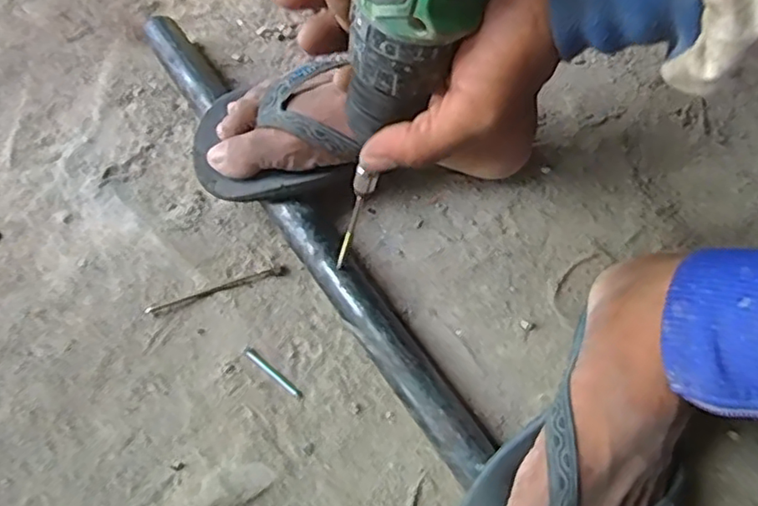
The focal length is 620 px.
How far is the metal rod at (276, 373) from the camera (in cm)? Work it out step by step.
Opposite edges: (245, 348), (301, 398)
True span ≈ 5.1 cm
Apparent span = √((301 - 245)² + (398 - 348)²) = 75 px
Distance from the camera = focal length × true span / apparent span = 620 × 5.1 / 75 = 42.2 cm
